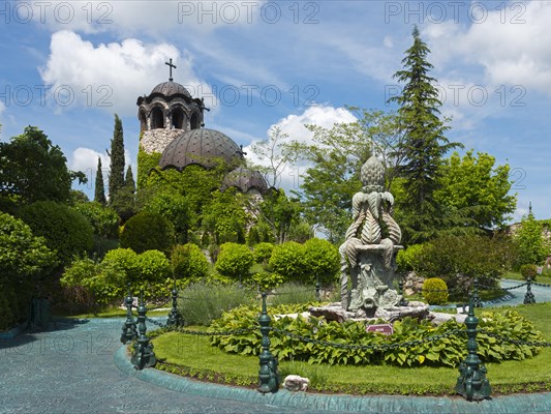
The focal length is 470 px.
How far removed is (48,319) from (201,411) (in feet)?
27.9

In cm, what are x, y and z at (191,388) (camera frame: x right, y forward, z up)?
(-119, 668, -259)

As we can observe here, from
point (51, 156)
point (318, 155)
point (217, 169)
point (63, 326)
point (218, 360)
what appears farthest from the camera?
point (217, 169)

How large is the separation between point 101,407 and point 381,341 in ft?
14.3

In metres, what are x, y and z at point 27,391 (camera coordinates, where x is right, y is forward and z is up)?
(-3.63, 6.87, -2.70)

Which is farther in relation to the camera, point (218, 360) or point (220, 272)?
point (220, 272)

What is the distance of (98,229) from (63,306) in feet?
45.3

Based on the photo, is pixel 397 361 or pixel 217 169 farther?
pixel 217 169

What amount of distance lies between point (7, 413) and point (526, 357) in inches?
323

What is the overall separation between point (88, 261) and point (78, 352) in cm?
619

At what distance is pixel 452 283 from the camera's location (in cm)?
1865

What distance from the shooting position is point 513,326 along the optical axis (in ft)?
29.4

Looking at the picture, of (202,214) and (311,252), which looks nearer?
(311,252)

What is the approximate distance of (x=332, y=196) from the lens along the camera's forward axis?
92.4 feet

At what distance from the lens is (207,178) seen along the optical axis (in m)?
35.4

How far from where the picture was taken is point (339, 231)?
27.5m

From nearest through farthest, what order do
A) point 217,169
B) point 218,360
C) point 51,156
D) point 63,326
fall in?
point 218,360 → point 63,326 → point 51,156 → point 217,169

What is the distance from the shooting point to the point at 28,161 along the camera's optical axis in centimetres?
1702

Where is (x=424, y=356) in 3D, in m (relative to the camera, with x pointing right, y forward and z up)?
(2.40, 7.50, -2.40)

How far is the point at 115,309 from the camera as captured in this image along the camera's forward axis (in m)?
16.1

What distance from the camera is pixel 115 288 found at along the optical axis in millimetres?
16090

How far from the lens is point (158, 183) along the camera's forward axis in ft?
126

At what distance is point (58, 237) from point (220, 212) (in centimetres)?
1892
